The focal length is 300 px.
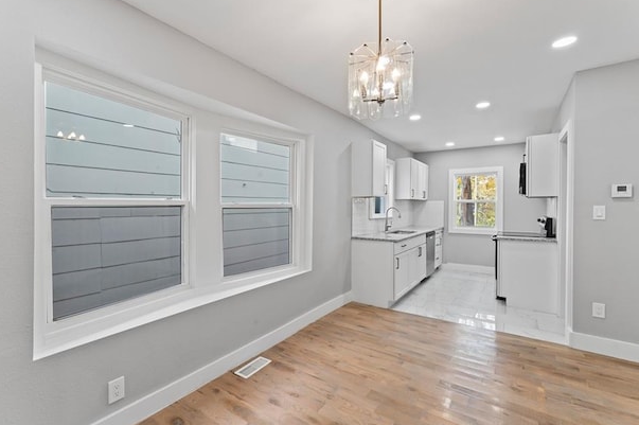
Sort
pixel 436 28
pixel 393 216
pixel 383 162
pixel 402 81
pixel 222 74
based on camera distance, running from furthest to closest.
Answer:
pixel 393 216, pixel 383 162, pixel 222 74, pixel 436 28, pixel 402 81

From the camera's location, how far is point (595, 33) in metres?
2.11

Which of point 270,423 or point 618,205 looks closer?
point 270,423

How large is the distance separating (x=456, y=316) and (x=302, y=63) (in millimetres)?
3338

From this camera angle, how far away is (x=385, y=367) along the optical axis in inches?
100

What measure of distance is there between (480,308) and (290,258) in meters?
2.61

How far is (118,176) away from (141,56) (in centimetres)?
79

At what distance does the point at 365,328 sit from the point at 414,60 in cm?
272

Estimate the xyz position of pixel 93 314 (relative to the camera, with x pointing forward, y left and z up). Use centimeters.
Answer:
(190, 139, -63)

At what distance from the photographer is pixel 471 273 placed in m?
6.02

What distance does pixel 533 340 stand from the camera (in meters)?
3.02

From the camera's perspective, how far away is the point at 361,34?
2.14 m

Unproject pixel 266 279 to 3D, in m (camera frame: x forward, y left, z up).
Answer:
(3.10, 0.54, -0.68)

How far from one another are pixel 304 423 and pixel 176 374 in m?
0.96

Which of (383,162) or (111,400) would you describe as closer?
(111,400)

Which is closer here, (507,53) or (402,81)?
(402,81)

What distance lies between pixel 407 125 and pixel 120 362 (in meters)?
4.36

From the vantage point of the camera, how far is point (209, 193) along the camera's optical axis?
2.55 metres

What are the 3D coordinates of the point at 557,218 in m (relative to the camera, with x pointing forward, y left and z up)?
(3.64, -2.91, -0.08)

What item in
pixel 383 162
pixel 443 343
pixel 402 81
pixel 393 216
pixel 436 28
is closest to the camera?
pixel 402 81

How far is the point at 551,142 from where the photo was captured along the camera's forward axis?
3.64 meters

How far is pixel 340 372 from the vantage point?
8.10 ft

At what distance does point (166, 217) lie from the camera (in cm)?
234
